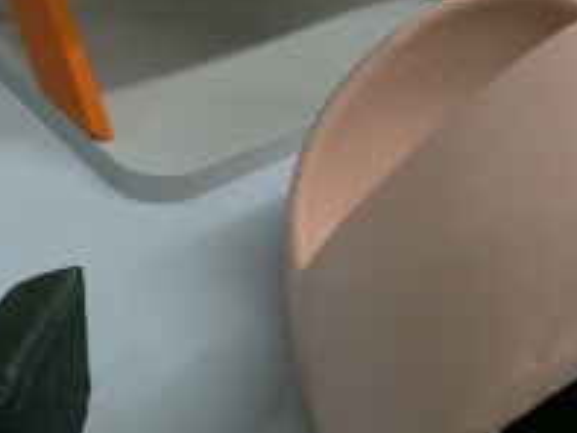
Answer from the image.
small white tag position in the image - Not in view.
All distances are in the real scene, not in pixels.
spatial distance the point at (194,267) to the point at (80,326) - 10.8cm.
